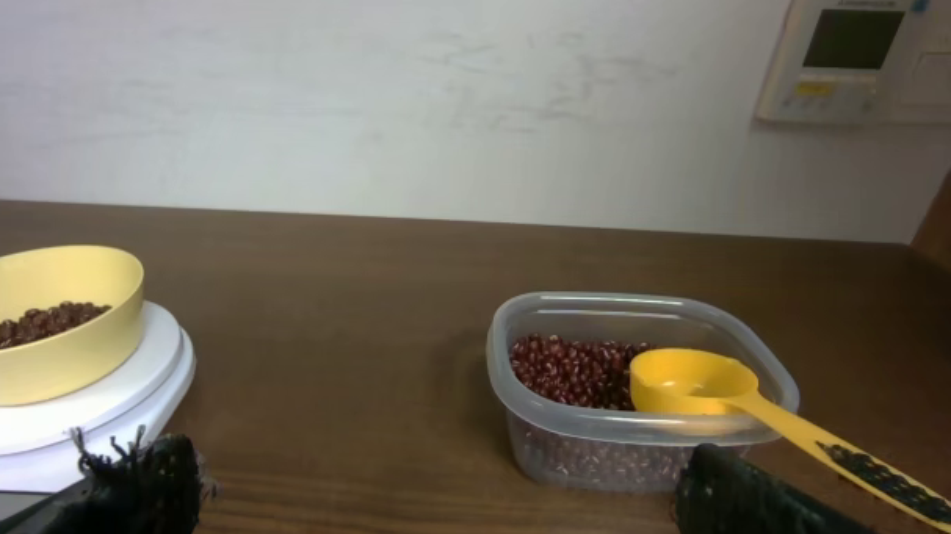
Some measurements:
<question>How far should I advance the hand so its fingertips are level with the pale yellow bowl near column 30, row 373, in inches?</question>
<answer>5.7 inches</answer>
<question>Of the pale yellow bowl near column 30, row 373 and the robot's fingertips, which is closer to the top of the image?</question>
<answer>the pale yellow bowl near column 30, row 373</answer>
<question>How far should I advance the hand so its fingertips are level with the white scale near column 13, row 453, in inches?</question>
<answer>5.1 inches</answer>
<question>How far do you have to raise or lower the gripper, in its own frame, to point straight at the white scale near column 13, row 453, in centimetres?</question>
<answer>down: 12.2 centimetres</answer>
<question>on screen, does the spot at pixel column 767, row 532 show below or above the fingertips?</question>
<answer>below</answer>
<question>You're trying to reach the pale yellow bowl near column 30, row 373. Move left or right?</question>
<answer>left</answer>
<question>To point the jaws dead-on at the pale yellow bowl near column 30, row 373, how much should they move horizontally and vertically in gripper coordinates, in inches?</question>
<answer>left: 8.5 inches, down: 3.2 inches</answer>
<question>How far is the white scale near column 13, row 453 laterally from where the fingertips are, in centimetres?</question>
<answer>left: 22.8 centimetres</answer>
